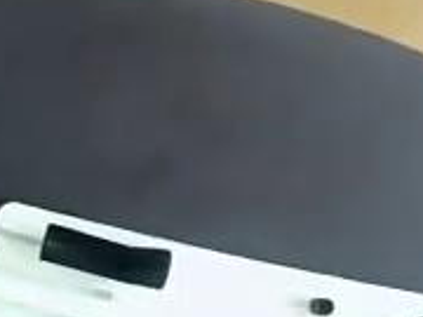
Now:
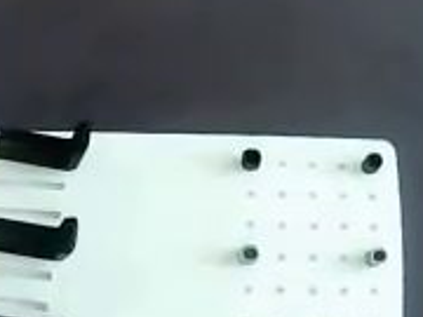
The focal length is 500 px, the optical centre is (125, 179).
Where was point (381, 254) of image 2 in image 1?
out of view
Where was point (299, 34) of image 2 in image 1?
[390, 158]
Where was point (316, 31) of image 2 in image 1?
[406, 159]
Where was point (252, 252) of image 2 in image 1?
out of view
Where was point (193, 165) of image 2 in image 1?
[267, 303]
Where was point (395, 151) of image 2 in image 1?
out of view
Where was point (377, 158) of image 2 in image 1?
out of view
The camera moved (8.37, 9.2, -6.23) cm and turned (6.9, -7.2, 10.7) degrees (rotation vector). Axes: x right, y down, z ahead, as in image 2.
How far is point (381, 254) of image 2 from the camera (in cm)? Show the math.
Match in image 1: out of view, so can't triangulate
Estimated depth ≈ 27.1 cm
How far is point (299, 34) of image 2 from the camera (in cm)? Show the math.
Match in image 1: (390, 158)
Lens distortion: too large to triangulate
Estimated depth ≈ 34.1 cm
